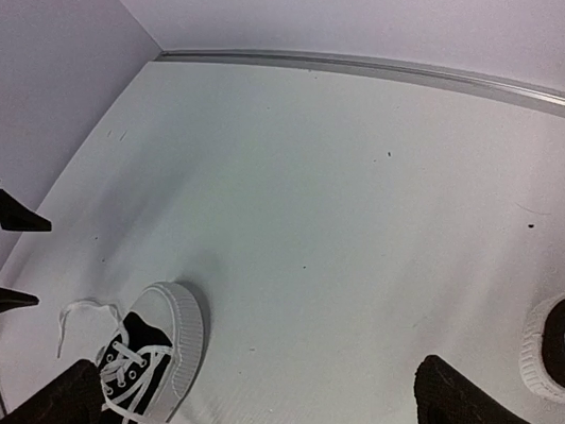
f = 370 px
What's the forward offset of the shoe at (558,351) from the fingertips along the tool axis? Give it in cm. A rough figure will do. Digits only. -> 3
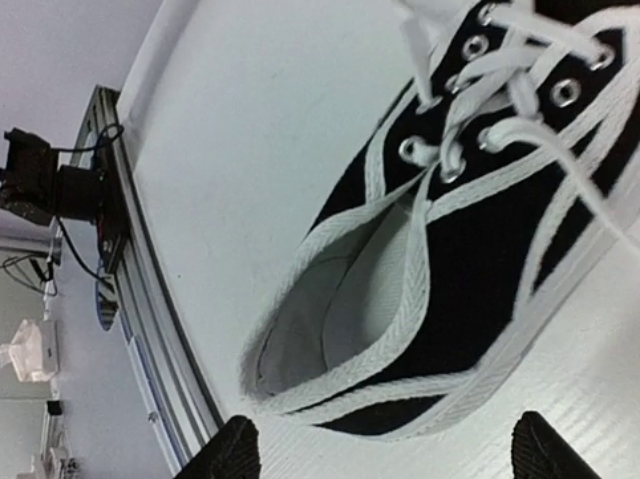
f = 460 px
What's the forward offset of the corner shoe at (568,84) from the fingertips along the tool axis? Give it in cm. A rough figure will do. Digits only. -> 7
